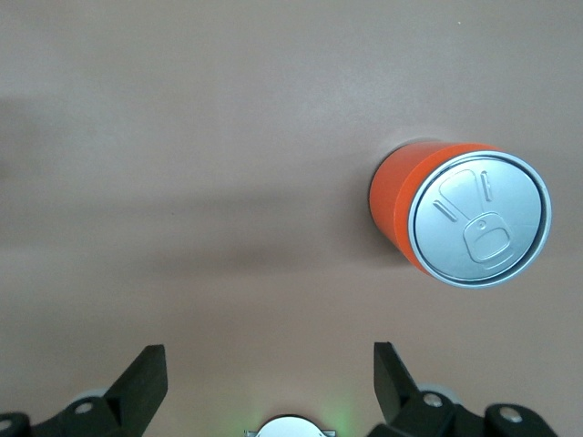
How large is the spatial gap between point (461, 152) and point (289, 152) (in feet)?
0.93

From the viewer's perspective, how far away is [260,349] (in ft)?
2.25

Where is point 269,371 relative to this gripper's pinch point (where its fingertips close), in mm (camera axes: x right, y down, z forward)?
(-38, 242, 532)

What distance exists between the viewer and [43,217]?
0.64m

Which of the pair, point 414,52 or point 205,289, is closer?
point 414,52

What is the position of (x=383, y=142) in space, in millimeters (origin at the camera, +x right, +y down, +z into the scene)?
(152, -130, 592)

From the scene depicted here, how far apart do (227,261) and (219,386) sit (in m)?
0.27

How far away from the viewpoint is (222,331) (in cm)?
67.9

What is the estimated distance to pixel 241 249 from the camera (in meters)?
0.64

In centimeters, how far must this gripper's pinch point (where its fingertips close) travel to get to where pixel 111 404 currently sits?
7.0

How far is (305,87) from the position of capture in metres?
0.58

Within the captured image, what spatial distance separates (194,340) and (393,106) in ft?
1.85

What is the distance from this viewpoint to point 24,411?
731 millimetres

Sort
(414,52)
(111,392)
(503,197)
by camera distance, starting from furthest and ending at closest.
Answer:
(414,52), (503,197), (111,392)

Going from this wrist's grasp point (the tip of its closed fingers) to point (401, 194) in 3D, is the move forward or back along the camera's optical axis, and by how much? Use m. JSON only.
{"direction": "forward", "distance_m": 0.276}

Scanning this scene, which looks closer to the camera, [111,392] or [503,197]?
[111,392]

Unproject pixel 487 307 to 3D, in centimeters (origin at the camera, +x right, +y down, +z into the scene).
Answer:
(36.1, 16.3, 65.2)

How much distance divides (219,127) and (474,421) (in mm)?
566

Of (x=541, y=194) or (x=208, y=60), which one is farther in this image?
(x=208, y=60)

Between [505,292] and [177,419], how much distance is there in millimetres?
697

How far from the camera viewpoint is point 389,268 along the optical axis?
64.1 cm

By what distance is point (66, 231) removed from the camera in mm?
641

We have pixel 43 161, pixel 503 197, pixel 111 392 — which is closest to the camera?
pixel 111 392

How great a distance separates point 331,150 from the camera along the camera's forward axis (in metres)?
0.60

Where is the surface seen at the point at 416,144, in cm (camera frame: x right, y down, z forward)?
(19.2, -11.9, 55.0)

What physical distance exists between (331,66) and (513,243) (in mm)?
373

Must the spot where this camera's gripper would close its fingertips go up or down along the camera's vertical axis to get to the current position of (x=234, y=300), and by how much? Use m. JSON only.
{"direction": "down", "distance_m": 0.093}
